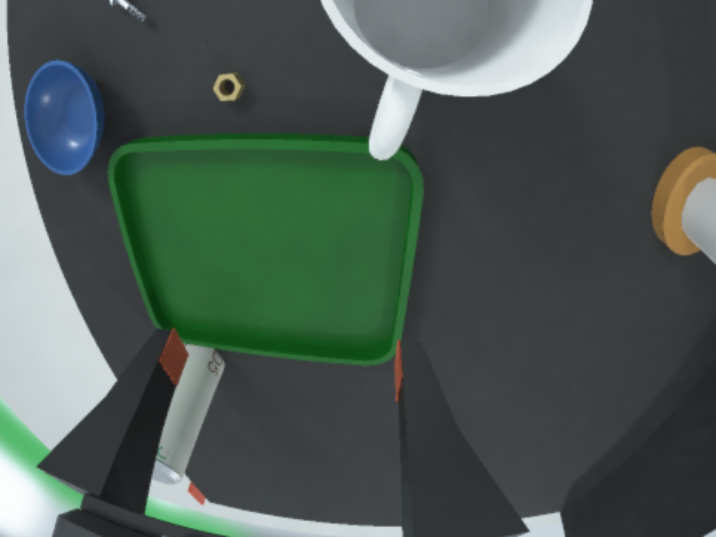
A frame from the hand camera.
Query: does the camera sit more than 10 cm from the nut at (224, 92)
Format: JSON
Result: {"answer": true}
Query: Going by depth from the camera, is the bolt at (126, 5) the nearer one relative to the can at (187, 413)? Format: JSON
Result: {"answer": true}
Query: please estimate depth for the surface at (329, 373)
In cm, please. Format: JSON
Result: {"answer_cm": 33.1}
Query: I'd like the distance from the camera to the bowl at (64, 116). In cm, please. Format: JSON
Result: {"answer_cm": 19.6}
